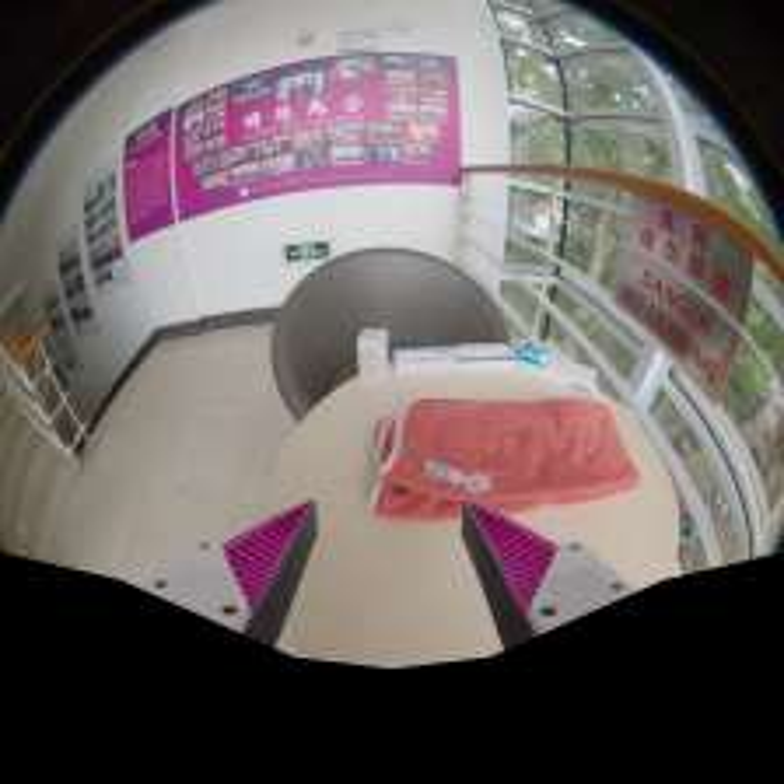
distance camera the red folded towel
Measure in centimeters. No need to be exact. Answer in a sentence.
The red folded towel is at a depth of 35 centimetres.
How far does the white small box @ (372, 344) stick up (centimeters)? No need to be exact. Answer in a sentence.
As it sits, the white small box @ (372, 344) is 7 centimetres tall.
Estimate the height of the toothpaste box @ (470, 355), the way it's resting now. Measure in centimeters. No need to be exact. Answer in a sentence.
The toothpaste box @ (470, 355) rises 2 centimetres from the tabletop.
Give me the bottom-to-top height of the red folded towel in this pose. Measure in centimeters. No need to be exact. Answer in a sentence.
The red folded towel stands 4 centimetres high.
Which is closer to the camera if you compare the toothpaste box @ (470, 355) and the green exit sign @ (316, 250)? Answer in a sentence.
From the camera's viewpoint, the closer of the toothpaste box @ (470, 355) and the green exit sign @ (316, 250) is the toothpaste box.
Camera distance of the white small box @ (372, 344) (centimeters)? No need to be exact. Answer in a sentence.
The estimated depth of the white small box @ (372, 344) from the camera is 47 centimetres.
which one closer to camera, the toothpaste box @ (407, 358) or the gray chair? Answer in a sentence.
Of the toothpaste box @ (407, 358) and the gray chair, nearest the camera position is the toothpaste box.
